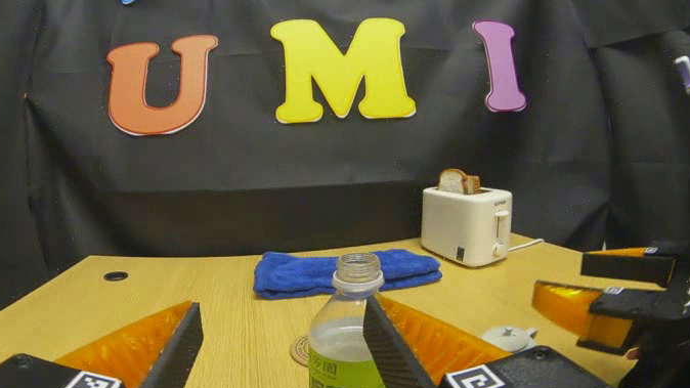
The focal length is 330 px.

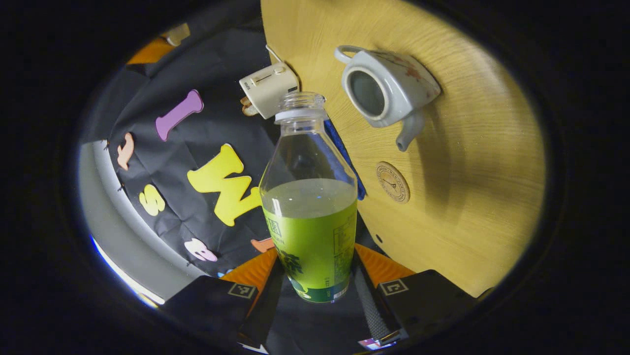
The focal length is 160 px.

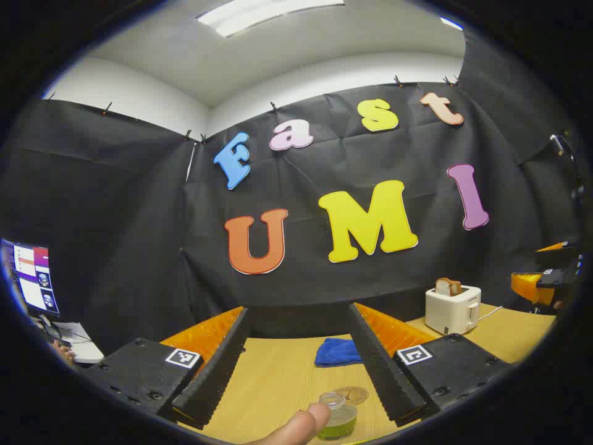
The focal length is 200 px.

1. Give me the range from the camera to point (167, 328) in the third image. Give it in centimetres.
Somewhere near 56.8 cm.
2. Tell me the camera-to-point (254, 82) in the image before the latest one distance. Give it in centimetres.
Close to 31.6 cm.
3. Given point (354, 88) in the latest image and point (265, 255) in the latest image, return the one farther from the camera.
That would be point (354, 88) in the latest image.
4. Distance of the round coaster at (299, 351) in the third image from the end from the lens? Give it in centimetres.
The depth is 34.4 cm.
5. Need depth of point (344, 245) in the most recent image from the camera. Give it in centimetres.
Depth: 64.6 cm.
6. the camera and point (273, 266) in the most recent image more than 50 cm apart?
Yep
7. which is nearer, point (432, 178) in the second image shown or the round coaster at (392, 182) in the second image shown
Point (432, 178) in the second image shown is closer.
